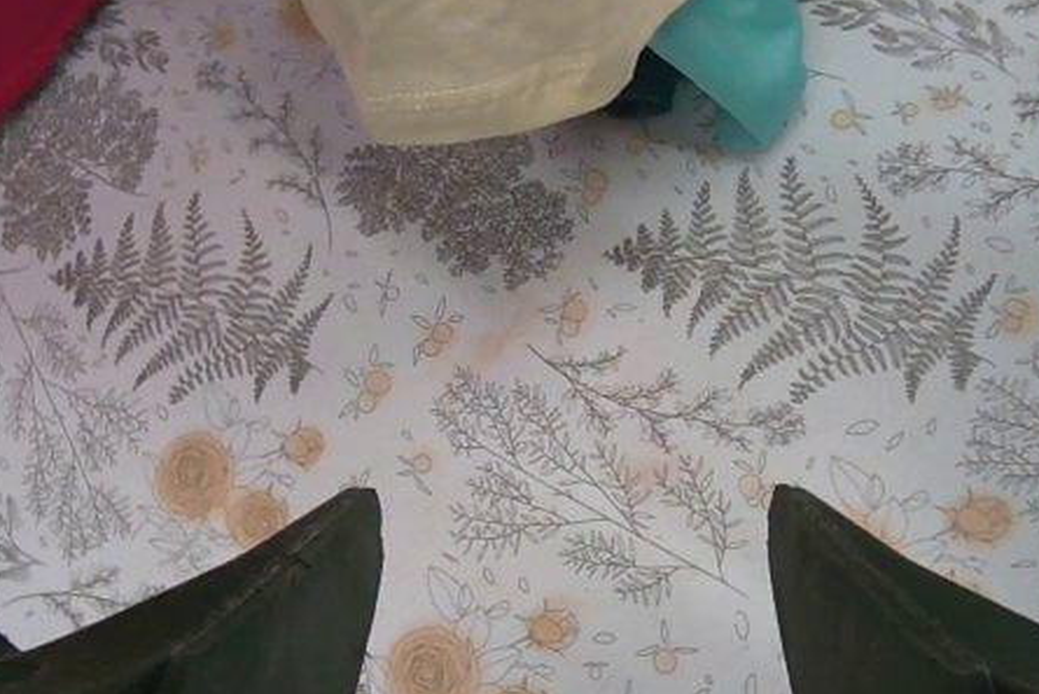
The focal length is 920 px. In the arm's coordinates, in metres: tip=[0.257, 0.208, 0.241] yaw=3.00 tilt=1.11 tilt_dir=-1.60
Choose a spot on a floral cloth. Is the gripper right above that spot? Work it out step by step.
Floral cloth: pixel (1005, 309)
Spot straight below the gripper: (708, 566)
Error right in the picture ≈ 0.120 m
Error up in the picture ≈ 0.098 m
Picture right, in the arm's axes = (cos(yaw), sin(yaw)) = (cos(3.00), sin(3.00)) = (-0.990, 0.141)
Picture up, in the arm's axes = (-sin(yaw), cos(yaw)) = (-0.141, -0.990)
Move = error right × picture right + error up × picture up = 0.120 × (-0.990, 0.141) + 0.098 × (-0.141, -0.990) = (-0.133, -0.080) m
Target = tip + move = (0.257, 0.208) + (-0.133, -0.080) = (0.124, 0.128) m
Distance to move = √((-0.133)² + (-0.080)²) = 0.155 m
Lined up (within 0.02 m)? 0.155 ≥ 0.02, so no
